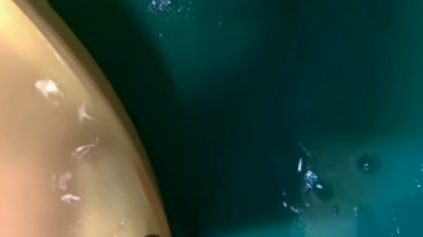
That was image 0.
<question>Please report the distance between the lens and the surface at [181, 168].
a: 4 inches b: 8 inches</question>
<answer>a: 4 inches</answer>
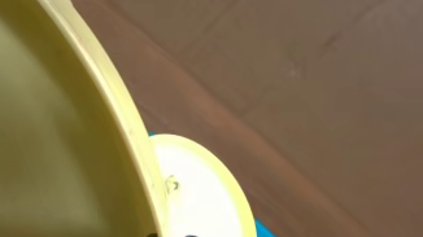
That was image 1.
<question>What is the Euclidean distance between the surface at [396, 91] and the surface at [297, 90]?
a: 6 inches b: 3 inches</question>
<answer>a: 6 inches</answer>
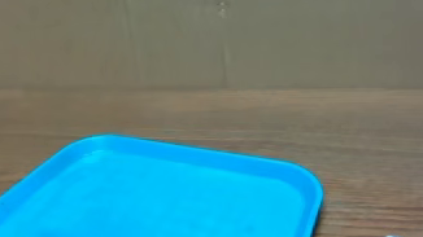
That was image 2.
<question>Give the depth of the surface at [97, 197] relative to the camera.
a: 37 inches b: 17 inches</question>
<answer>b: 17 inches</answer>
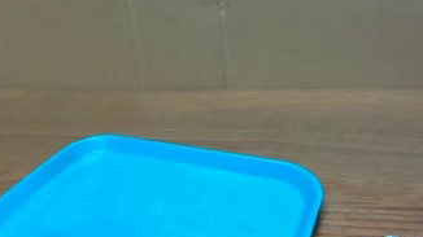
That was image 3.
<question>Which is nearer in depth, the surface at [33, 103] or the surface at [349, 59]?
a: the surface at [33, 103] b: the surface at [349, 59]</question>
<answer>b: the surface at [349, 59]</answer>
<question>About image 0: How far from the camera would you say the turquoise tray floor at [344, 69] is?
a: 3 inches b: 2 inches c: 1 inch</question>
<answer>a: 3 inches</answer>
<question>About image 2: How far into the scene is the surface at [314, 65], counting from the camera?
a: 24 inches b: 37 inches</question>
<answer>a: 24 inches</answer>
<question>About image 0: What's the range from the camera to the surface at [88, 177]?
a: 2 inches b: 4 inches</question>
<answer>b: 4 inches</answer>
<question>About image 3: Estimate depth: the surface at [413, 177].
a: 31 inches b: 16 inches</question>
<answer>b: 16 inches</answer>
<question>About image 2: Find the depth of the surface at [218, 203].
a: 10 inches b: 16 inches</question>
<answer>b: 16 inches</answer>
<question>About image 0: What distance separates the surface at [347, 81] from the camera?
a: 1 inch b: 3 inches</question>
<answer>b: 3 inches</answer>
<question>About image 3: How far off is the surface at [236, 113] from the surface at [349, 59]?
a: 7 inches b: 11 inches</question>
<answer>a: 7 inches</answer>
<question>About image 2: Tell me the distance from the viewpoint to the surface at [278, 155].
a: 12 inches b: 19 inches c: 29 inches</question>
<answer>b: 19 inches</answer>
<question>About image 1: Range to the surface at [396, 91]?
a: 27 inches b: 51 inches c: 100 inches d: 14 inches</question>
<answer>a: 27 inches</answer>
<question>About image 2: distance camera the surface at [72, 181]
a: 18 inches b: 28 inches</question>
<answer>a: 18 inches</answer>
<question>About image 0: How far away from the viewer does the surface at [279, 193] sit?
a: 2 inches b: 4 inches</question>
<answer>b: 4 inches</answer>
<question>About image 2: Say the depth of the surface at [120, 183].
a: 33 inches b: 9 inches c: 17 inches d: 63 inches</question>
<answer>c: 17 inches</answer>
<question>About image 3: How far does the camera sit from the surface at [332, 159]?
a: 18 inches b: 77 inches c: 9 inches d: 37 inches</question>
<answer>a: 18 inches</answer>
